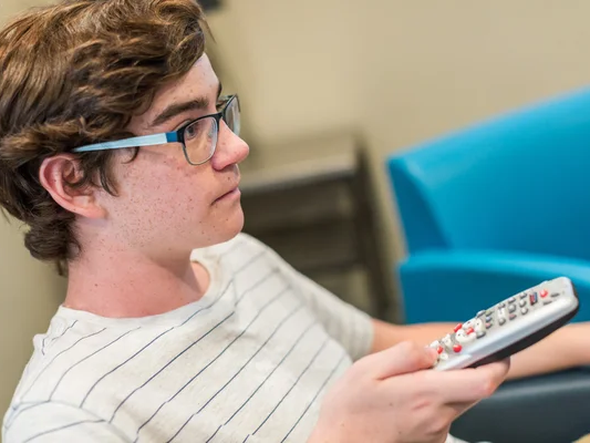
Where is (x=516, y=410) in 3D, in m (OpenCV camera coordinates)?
(0.32, 0.27, 1.00)

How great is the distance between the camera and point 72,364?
758 millimetres

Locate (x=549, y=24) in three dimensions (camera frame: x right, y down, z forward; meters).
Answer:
(0.73, -0.56, 2.01)

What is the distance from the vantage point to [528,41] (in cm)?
204

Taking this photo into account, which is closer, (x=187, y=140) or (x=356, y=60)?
(x=187, y=140)

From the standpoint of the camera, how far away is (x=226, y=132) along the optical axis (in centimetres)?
85

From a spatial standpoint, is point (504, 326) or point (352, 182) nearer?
point (504, 326)

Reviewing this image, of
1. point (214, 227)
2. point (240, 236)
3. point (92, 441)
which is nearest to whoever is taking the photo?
point (92, 441)

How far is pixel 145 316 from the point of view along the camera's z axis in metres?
0.86

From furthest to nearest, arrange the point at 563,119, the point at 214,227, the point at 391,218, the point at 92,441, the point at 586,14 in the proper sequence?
the point at 391,218 > the point at 586,14 > the point at 563,119 > the point at 214,227 > the point at 92,441

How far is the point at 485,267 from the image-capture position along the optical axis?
1.22 meters

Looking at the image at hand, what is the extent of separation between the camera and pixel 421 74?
215cm

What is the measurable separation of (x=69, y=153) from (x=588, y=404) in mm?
766

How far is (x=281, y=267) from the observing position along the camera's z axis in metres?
1.11

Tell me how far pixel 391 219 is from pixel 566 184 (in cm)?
93

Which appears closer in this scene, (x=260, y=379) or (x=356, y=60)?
(x=260, y=379)

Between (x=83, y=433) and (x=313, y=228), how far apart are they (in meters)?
1.69

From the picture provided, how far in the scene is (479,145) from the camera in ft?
4.53

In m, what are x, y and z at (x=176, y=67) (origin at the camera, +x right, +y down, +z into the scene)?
(-0.13, -0.17, 0.79)

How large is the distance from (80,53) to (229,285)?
1.21 ft

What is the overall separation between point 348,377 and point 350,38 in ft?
5.21

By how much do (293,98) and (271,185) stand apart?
0.37 meters

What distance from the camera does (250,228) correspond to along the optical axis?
2271 millimetres
